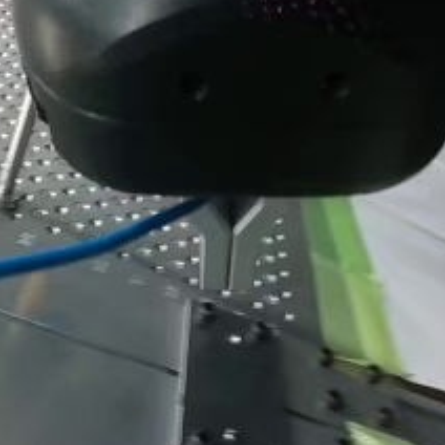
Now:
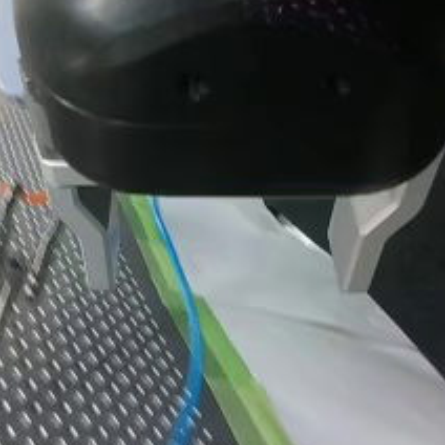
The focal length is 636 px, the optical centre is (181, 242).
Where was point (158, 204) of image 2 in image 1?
hidden
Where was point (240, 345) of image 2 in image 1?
[373, 243]
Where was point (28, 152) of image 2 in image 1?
hidden
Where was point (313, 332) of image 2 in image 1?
out of view
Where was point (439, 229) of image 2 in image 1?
out of view
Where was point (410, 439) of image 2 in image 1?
out of view
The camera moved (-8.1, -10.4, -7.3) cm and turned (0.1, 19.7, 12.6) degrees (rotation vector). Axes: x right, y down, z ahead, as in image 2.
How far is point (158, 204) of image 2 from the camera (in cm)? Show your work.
Match in image 1: hidden, so can't triangulate
Estimated depth ≈ 77.5 cm
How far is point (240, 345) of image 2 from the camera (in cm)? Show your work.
Match in image 1: (373, 243)
Lens distortion: small
Corrected for the turn = (373, 243) rotated by (-0.1, -19.7, -12.6) degrees = (146, 227)
Parallax in y = 227 - 345 = -118 px
Pixels from centre = 227 - 242 = -15 px
Depth = (focal length · move down - pixels from centre · move ahead) / parallax = (636 · (-10.4) - (-15) · (-7.3)) / (-118) = (-6614.4 - 109.5) / (-118) = -6723.9 / (-118) = 57.0 cm
